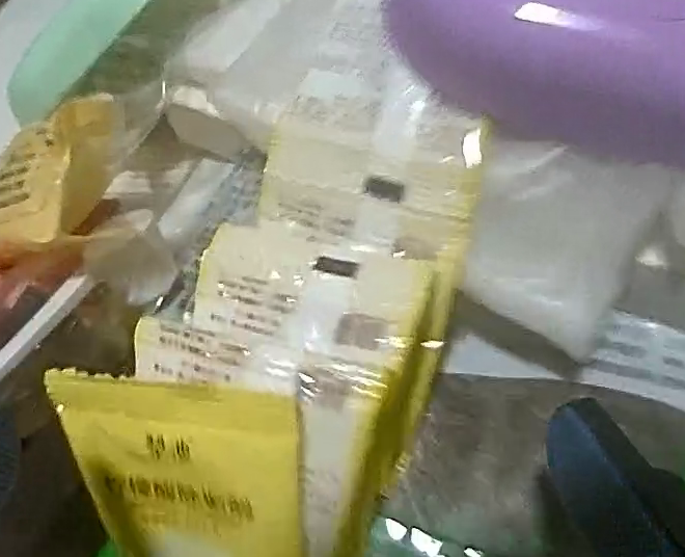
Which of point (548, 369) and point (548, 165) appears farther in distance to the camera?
point (548, 369)

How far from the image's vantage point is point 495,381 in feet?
0.58

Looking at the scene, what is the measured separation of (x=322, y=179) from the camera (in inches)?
6.53

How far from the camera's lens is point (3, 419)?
0.10m

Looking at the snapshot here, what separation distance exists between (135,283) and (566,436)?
0.13 m

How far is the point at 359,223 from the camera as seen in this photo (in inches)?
6.39

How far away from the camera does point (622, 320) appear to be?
17.7cm

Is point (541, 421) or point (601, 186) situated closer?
point (601, 186)

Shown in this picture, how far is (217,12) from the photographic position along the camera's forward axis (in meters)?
0.22

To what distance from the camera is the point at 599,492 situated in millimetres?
96

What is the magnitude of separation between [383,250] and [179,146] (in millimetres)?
121

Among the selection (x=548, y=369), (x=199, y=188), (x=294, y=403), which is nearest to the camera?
(x=294, y=403)

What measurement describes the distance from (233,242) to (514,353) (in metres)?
0.09

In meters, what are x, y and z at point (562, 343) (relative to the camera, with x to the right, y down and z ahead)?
(0.055, 0.017, 0.154)

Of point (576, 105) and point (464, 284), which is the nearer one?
point (576, 105)

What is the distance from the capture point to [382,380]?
13.7 cm

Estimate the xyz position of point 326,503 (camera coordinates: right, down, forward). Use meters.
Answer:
(-0.003, 0.050, 0.135)

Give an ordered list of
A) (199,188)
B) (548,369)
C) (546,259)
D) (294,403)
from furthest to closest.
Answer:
(199,188), (548,369), (546,259), (294,403)

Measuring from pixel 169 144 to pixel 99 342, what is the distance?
0.10 metres

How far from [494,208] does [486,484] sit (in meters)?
0.07

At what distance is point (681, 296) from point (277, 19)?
0.490 feet

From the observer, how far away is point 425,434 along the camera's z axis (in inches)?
6.76

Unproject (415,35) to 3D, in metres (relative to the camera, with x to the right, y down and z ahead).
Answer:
(0.019, -0.060, 0.152)
